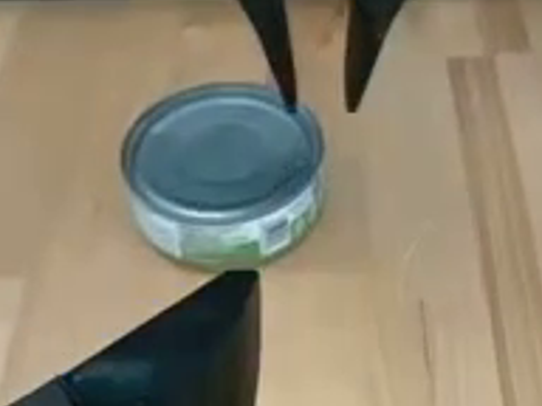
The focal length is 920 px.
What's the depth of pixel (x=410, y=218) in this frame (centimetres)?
39.7 centimetres

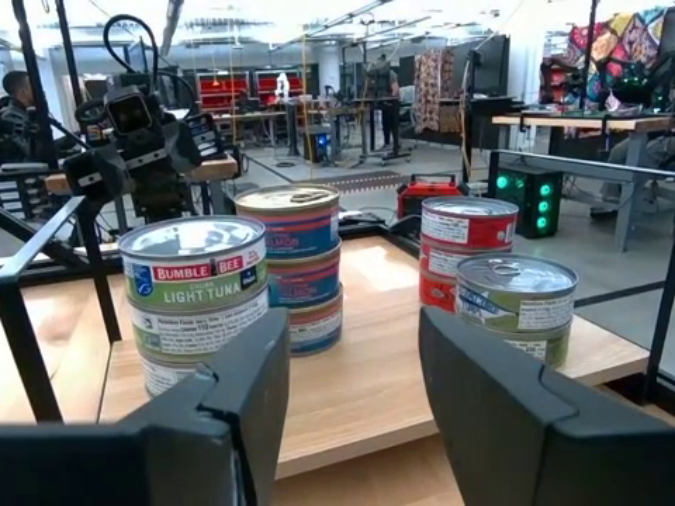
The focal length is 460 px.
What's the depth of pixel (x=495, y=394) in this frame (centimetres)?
7.3 centimetres

